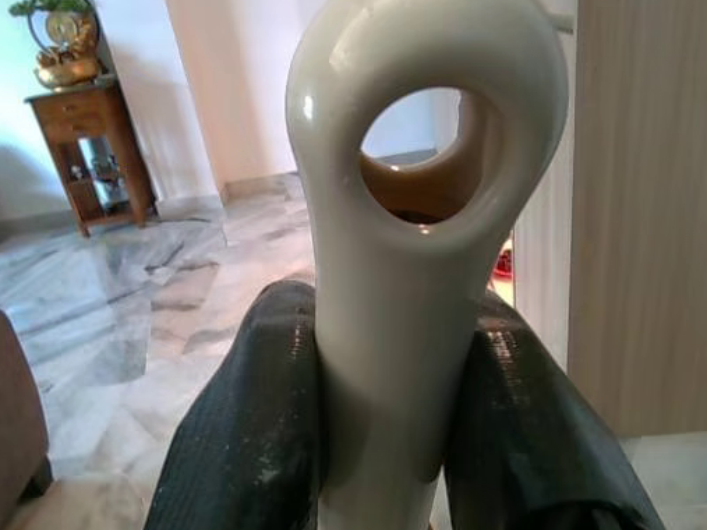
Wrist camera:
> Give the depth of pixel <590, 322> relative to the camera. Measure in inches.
Relative to the camera, pixel <590, 322> sits at a depth of 37 inches.
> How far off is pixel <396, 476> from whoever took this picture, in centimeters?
Seen from the camera, pixel <396, 476> lies at a depth of 8 centimeters.
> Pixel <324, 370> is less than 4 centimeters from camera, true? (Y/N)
N
